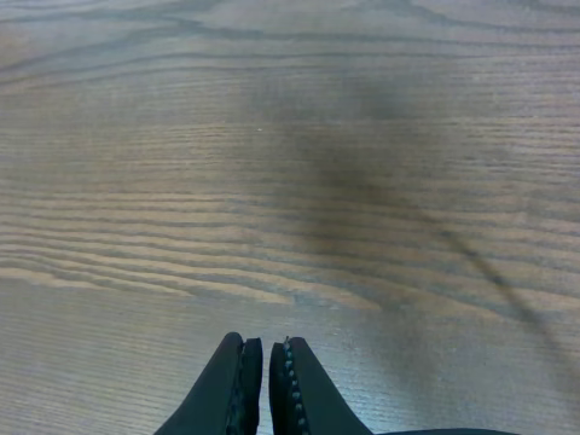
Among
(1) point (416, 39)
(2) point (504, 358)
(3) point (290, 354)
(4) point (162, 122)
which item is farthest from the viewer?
(4) point (162, 122)

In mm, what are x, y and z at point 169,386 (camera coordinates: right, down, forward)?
(-87, 121, 276)

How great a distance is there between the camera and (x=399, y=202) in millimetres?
282

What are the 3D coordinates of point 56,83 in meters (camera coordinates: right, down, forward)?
(-0.231, -0.132, 0.371)

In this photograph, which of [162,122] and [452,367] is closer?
[452,367]

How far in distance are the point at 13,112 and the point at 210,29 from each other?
21.4 cm

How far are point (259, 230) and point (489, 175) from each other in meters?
0.166

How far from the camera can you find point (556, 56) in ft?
0.955

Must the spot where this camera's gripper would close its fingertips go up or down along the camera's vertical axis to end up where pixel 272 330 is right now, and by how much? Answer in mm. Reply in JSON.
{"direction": "down", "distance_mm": 45}

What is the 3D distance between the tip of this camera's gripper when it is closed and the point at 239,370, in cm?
1.7

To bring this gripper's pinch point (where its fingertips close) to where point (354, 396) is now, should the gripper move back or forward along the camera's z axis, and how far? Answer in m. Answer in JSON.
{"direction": "forward", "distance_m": 0.159}

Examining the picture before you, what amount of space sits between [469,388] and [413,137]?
17.2 cm

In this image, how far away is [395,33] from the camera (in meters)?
0.319

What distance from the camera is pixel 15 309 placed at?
0.313 meters

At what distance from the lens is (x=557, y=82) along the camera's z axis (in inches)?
11.25

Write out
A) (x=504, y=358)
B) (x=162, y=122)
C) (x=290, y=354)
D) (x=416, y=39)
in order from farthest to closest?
(x=162, y=122)
(x=416, y=39)
(x=504, y=358)
(x=290, y=354)

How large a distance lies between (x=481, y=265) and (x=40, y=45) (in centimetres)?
45.6

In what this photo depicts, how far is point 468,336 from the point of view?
253 mm

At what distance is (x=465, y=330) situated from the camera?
0.254 meters

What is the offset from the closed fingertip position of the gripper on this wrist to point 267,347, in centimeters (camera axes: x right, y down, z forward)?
(-0.9, 5.6, 17.6)

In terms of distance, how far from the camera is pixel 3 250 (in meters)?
0.331

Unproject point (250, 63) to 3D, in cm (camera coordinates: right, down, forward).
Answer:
(-3.4, -13.3, 33.6)

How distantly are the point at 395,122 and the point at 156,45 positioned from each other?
23.2cm

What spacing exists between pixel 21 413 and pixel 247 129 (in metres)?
0.285

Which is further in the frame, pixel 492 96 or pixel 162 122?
pixel 162 122

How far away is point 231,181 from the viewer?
1.015 ft

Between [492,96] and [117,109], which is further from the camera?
[117,109]
